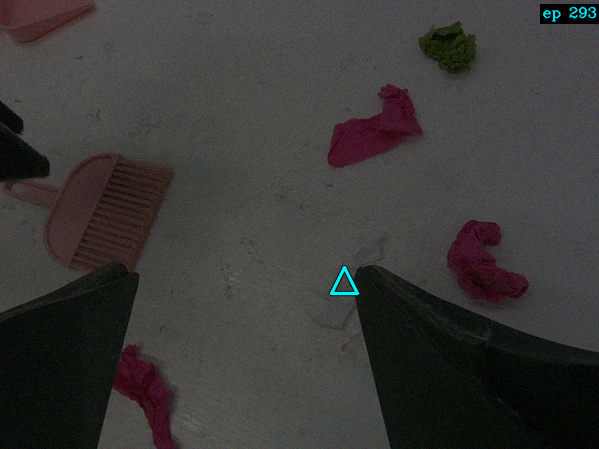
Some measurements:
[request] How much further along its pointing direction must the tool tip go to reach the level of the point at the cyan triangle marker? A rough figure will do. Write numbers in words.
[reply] Eight centimetres.
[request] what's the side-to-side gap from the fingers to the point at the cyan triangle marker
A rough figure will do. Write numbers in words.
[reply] Right seven centimetres.
